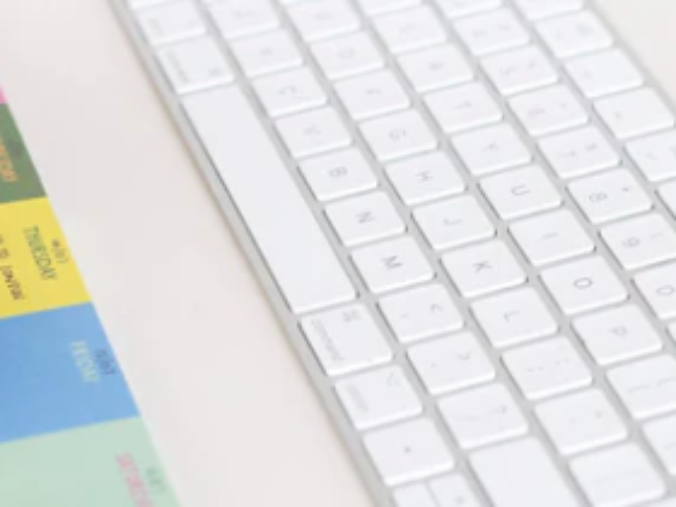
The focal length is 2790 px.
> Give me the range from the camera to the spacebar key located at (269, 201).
about 80.2 cm
